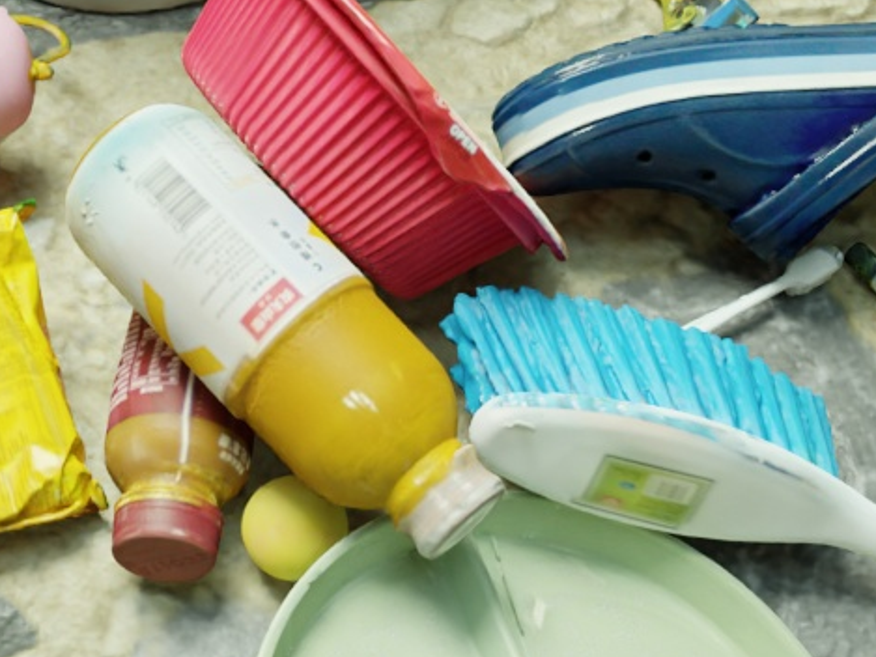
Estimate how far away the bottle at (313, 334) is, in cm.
61.0
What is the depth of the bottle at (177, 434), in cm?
67.2
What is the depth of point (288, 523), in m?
0.630
